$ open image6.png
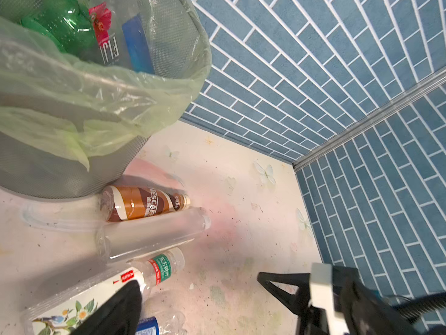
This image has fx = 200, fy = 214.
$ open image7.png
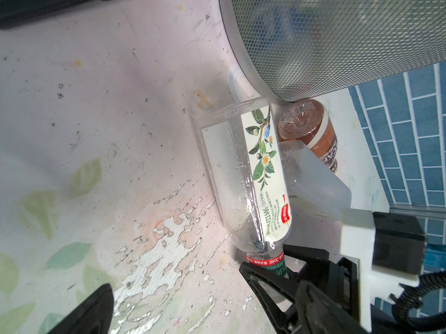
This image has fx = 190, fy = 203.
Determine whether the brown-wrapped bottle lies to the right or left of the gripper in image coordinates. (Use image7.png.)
right
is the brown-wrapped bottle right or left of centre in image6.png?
left
